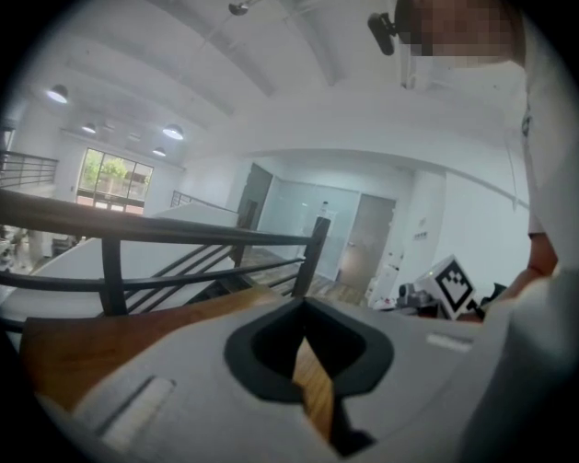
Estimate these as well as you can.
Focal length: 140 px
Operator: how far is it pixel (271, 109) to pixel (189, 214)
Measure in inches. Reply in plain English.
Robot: Measured point to point, pixel (271, 109) and pixel (189, 214) are 105.2 in apart.
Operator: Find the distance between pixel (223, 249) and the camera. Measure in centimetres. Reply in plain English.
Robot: The estimated depth of pixel (223, 249) from the camera is 230.2 cm.
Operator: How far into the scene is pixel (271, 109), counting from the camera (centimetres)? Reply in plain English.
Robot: The depth of pixel (271, 109) is 240.3 cm.
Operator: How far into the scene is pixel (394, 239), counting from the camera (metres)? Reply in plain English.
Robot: From where the picture was taken, pixel (394, 239) is about 2.853 m away.
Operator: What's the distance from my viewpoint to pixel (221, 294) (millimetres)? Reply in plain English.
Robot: From where the picture was taken, pixel (221, 294) is about 1923 mm away.
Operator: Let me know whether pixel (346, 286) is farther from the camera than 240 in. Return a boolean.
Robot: false
